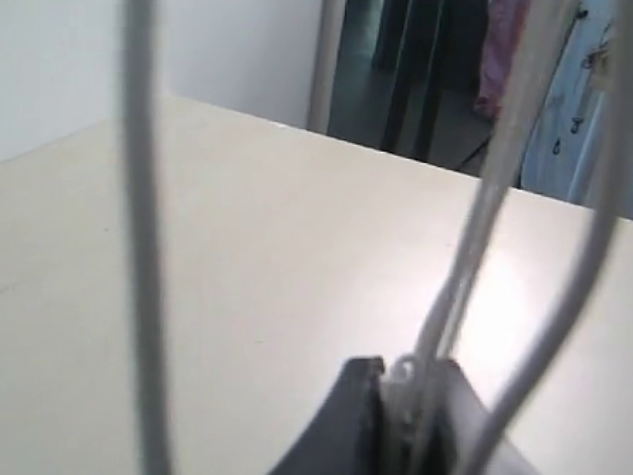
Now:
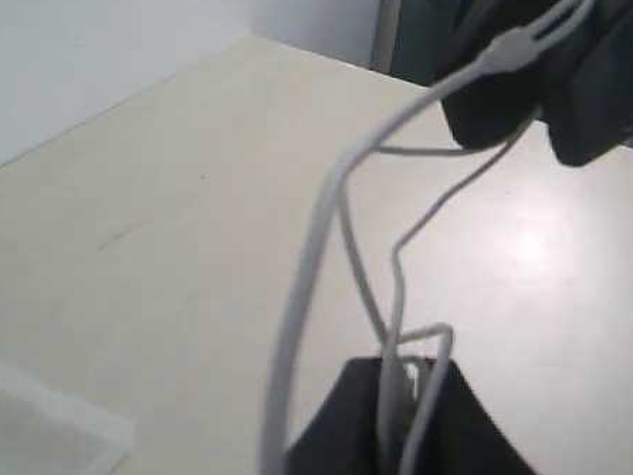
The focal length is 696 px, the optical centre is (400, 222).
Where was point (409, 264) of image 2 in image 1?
[344, 317]
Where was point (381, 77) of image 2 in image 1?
[316, 136]
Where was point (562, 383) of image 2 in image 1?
[521, 444]
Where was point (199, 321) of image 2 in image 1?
[90, 383]
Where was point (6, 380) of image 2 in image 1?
out of view
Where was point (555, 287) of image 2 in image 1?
[506, 340]
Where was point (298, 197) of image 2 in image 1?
[220, 249]
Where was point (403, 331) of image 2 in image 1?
hidden
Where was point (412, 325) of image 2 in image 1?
hidden
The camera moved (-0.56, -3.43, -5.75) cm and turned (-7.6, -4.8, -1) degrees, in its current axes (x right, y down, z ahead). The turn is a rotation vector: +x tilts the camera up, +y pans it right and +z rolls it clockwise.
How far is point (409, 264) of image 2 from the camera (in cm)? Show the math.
In image 1: (344, 317)
Lens distortion: small
Corrected for the turn = (344, 317) rotated by (7.6, 4.8, 1) degrees = (402, 223)
Parallax in y = 223 - 264 = -41 px
Pixels from centre = 223 - 222 = 1 px
Depth = (focal length * move down - pixels from centre * move ahead) / parallax = (696 * (-3.43) - 1 * (-5.75)) / (-41) = (-2387.28 - (-5.75)) / (-41) = -2381.53 / (-41) = 58.1 cm
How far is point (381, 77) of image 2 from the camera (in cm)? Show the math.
In image 1: (316, 136)
Lens distortion: small
Corrected for the turn = (316, 136) rotated by (7.6, 4.8, 1) degrees = (376, 40)
Parallax in y = 40 - 77 = -37 px
Pixels from centre = 40 - 222 = -182 px
Depth = (focal length * move down - pixels from centre * move ahead) / parallax = (696 * (-3.43) - (-182) * (-5.75)) / (-37) = (-2387.28 - 1046.5) / (-37) = -3433.78 / (-37) = 92.8 cm
